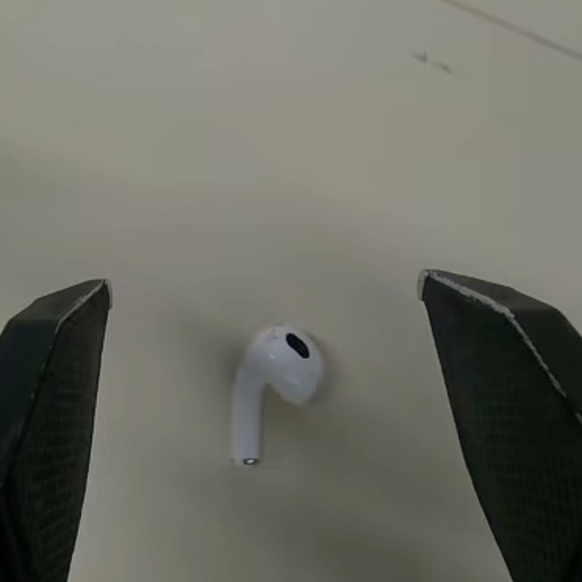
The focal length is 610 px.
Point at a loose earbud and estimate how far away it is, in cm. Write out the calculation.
Position in the image: (277, 376)
Endpoints: (231, 427), (309, 337)
Size in pixels = √((309 − 231)² + (427 − 337)²) = 119 px
Real size ≈ 2.6 cm
Distance = focal length × real size ÷ size in pixels = 610 × 2.6 ÷ 119 = 13.3 cm
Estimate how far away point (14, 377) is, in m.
0.07
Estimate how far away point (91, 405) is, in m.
0.09
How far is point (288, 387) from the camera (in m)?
0.13
